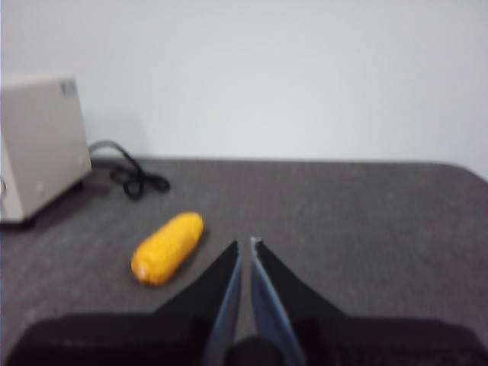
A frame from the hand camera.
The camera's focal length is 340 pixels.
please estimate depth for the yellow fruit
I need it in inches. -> 14.5 inches
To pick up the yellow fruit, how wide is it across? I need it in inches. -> 1.8 inches
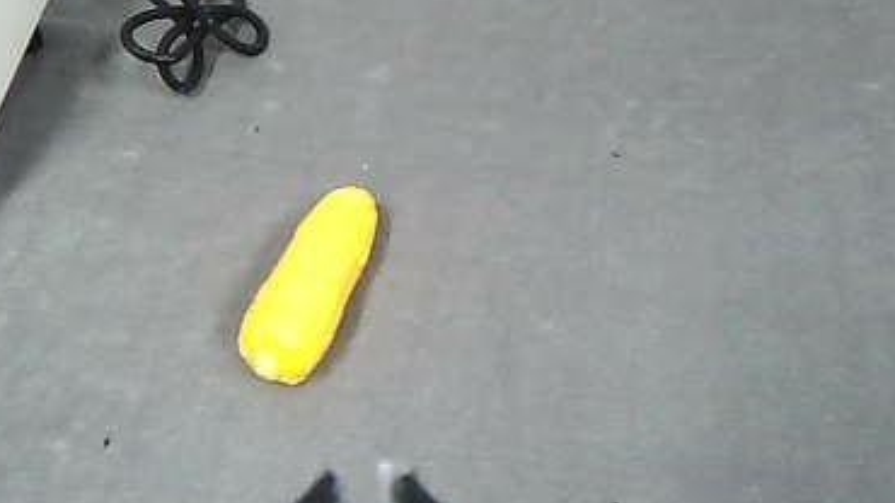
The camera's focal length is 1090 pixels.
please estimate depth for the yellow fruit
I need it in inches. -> 21.2 inches
